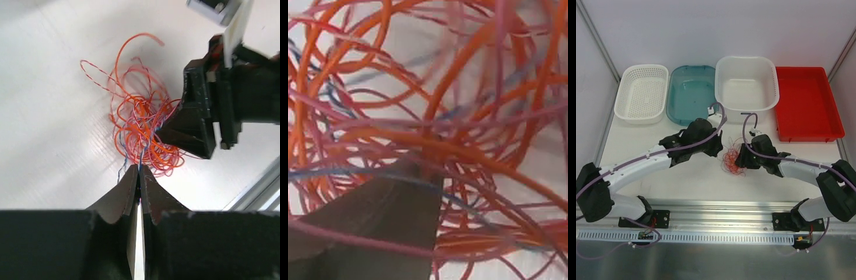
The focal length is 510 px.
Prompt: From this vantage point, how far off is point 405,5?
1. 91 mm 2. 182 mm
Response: 2.

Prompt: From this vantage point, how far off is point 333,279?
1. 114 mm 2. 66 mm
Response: 2.

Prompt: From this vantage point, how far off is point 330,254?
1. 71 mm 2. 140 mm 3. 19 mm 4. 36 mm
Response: 1.

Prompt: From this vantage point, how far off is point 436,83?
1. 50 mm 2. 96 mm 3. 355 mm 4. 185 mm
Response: 4.

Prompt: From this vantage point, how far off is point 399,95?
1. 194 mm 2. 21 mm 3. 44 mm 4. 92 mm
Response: 1.

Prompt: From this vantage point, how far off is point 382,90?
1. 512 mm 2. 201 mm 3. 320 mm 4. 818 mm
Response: 2.

